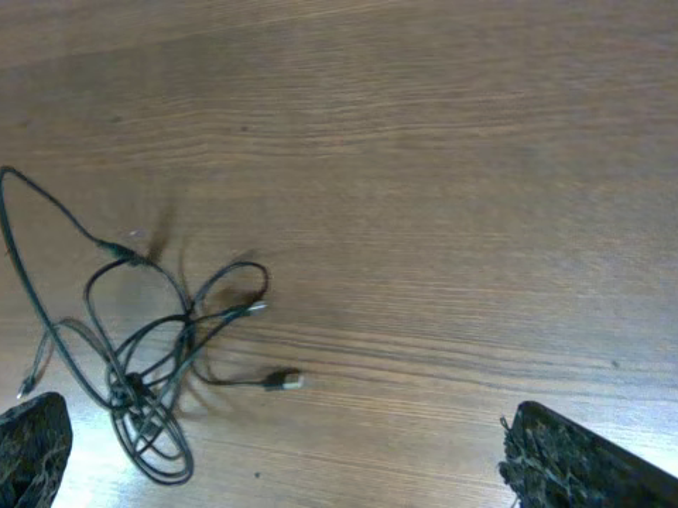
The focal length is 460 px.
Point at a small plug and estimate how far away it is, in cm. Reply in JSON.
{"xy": [287, 380], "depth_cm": 36.6}
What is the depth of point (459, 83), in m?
0.318
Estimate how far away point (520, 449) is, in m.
0.091
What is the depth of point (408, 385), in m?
0.337
